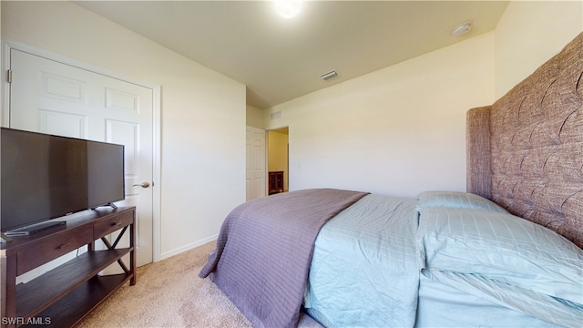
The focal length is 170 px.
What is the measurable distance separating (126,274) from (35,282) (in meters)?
0.54

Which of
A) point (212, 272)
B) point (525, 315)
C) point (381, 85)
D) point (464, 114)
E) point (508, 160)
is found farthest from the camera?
point (381, 85)

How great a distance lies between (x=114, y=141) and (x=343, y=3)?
102 inches

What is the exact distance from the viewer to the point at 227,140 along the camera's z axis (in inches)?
112

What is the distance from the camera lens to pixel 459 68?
208 cm

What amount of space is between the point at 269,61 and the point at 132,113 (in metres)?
1.75

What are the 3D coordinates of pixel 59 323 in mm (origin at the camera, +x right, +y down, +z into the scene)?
(-1426, 983, 1076)

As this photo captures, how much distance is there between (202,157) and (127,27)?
5.17 feet

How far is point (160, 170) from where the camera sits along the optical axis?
2119mm

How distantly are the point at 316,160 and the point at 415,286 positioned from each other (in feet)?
8.79

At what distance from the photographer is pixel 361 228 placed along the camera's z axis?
109 cm

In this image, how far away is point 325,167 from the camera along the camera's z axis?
10.7 ft

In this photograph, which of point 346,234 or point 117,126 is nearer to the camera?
point 346,234

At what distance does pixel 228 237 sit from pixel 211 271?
361 mm

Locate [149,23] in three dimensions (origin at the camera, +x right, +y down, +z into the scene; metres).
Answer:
(-1.45, -1.44, 1.80)

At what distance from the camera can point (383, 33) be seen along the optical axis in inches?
76.0

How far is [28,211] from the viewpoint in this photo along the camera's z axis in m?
1.00

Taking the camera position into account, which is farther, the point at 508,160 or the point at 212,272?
the point at 212,272

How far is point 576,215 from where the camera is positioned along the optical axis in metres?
0.77

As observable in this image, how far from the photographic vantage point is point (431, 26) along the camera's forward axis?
1.83 meters

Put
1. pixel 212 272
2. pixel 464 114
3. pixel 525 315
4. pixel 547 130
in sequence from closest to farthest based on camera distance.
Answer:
pixel 525 315 < pixel 547 130 < pixel 212 272 < pixel 464 114

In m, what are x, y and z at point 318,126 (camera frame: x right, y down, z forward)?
(0.52, -0.73, 3.36)

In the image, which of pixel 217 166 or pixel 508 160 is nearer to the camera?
pixel 508 160
